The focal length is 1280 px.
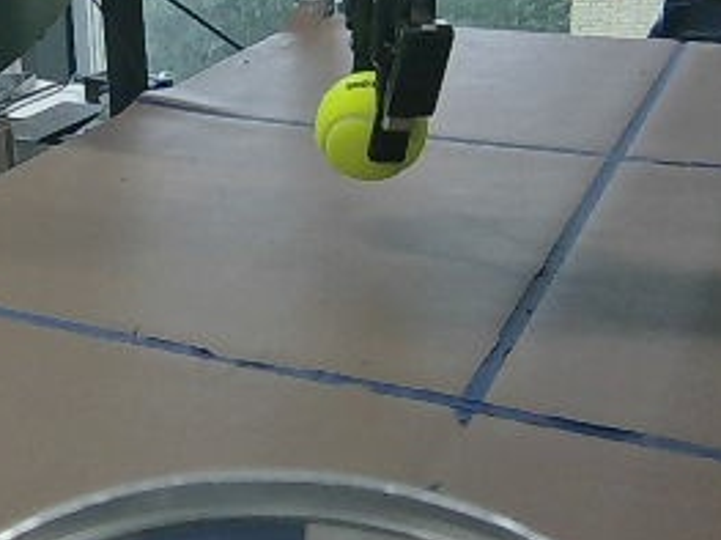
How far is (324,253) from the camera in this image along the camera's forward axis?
775mm

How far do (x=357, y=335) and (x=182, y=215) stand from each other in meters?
0.212

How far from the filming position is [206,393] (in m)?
0.606

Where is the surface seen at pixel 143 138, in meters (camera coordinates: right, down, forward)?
(-0.172, -0.105, 1.005)

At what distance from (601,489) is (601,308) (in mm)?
179

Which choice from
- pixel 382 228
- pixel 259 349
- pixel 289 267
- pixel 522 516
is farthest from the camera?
pixel 382 228

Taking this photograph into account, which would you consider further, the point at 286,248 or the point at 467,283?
the point at 286,248

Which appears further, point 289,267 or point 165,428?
point 289,267

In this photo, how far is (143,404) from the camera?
596 mm

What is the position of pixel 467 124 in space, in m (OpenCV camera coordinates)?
(0.085, -0.117, 1.038)

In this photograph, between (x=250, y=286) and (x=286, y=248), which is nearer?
(x=250, y=286)

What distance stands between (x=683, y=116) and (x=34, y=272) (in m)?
0.567

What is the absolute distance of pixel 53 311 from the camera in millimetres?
692

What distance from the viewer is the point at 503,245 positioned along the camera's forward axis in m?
0.792

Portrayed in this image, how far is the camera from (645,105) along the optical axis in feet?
3.577

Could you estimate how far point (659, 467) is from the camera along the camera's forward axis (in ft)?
1.834

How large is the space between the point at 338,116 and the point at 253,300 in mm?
116

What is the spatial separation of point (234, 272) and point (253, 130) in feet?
0.978

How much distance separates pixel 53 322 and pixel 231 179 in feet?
0.835

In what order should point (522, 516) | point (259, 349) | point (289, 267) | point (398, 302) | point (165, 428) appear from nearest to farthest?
point (522, 516)
point (165, 428)
point (259, 349)
point (398, 302)
point (289, 267)

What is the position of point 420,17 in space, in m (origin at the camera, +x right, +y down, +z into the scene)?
(0.032, -0.133, 0.678)

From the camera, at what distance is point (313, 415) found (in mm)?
590

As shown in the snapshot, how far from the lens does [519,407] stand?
0.603 meters
